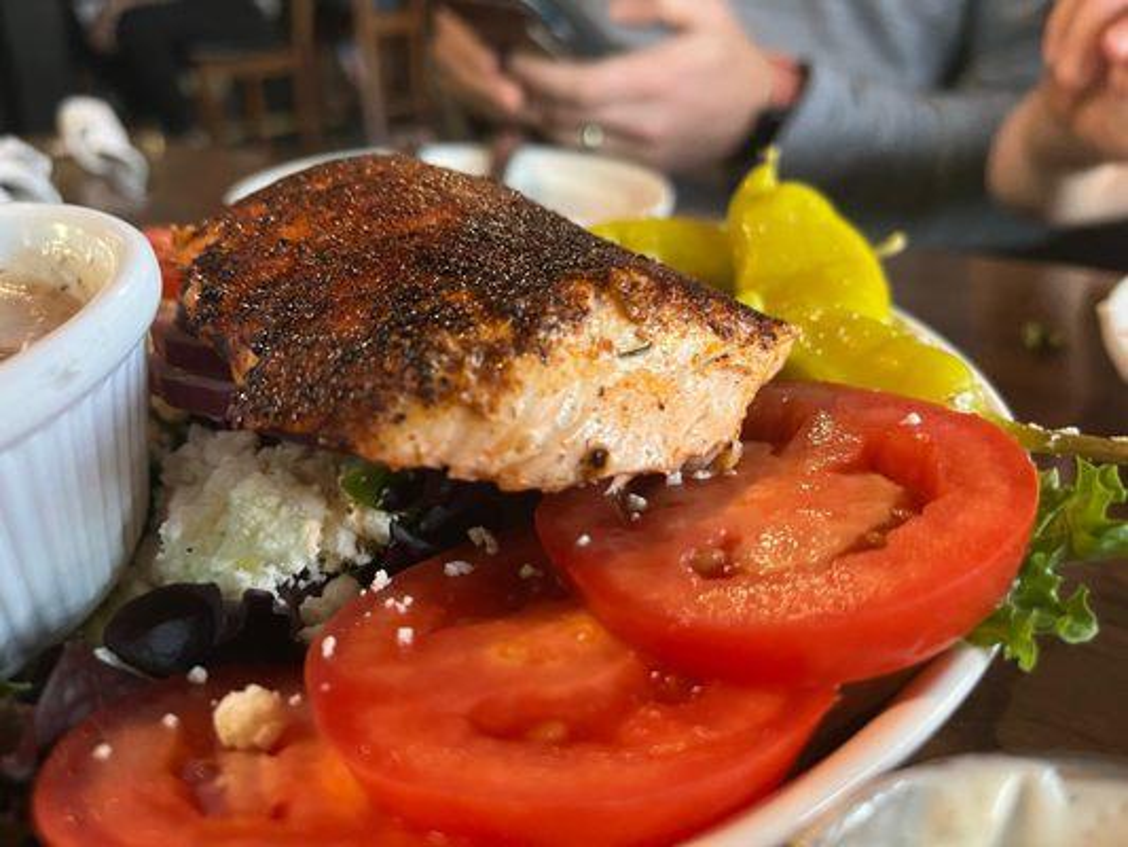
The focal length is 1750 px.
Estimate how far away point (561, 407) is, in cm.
26.9
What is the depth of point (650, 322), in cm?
27.9
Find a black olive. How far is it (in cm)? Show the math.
Location: (168, 627)
Endpoints: (111, 649), (223, 608)
Size in the image = √((223 − 111)² + (649 − 608)²) = 119 px
Real size ≈ 1.9 cm
Distance from the camera = focal length × real size ÷ size in the image = 1750 × 1.9 ÷ 119 = 27.9 cm
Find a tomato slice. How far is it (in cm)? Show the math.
Location: (811, 541)
Endpoints: (574, 583), (1035, 498)
Size in the image = √((1035 − 574)² + (583 − 498)²) = 469 px
Real size ≈ 7.3 cm
Distance from the camera = focal length × real size ÷ size in the image = 1750 × 7.3 ÷ 469 = 27.2 cm
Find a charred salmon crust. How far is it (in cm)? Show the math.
Location: (464, 329)
Endpoints: (189, 269), (756, 388)
Size in the image = √((756 − 189)² + (388 − 269)²) = 579 px
Real size ≈ 9.3 cm
Distance from the camera = focal length × real size ÷ size in the image = 1750 × 9.3 ÷ 579 = 28.1 cm
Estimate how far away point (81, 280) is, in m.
0.300
